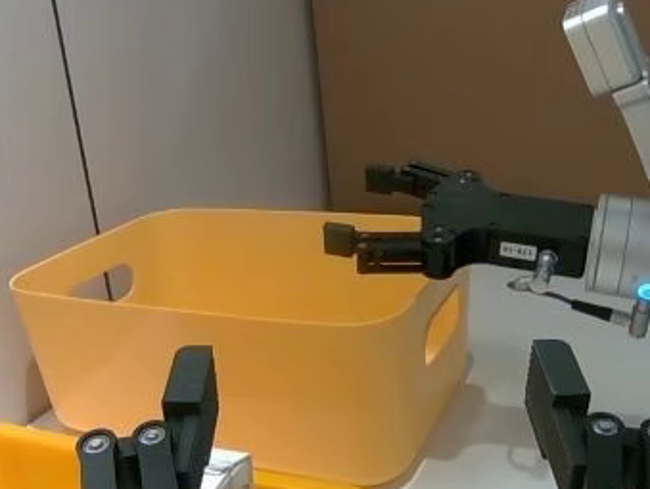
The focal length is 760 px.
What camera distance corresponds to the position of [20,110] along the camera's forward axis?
55.4 cm

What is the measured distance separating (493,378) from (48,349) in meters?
0.329

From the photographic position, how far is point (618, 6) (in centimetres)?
35.1

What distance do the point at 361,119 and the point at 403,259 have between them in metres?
0.602

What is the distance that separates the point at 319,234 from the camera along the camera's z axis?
0.630 meters

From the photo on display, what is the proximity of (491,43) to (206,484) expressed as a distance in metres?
0.709

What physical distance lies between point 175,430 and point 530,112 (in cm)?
79.7

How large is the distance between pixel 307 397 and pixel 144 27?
1.326 ft

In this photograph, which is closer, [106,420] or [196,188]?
[106,420]

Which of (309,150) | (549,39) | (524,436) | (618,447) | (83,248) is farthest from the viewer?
(309,150)

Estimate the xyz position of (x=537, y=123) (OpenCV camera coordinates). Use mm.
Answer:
(254, -144, 890)

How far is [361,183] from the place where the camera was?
103.8cm

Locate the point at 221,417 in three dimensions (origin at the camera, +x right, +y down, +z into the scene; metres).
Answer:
(-0.064, 0.107, 0.475)

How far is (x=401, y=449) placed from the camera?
0.459m

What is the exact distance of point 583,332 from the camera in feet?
2.121

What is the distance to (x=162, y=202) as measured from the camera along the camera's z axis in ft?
2.377

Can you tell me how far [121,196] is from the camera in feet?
2.195

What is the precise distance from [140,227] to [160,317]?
0.215 metres

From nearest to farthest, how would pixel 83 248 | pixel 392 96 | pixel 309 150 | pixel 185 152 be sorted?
pixel 83 248 → pixel 185 152 → pixel 392 96 → pixel 309 150

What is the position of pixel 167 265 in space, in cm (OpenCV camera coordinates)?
(-14.0, 1.8, 67.9)

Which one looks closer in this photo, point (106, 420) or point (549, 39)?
point (106, 420)

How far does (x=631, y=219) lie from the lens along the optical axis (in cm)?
39.8

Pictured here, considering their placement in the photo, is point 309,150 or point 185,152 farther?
point 309,150
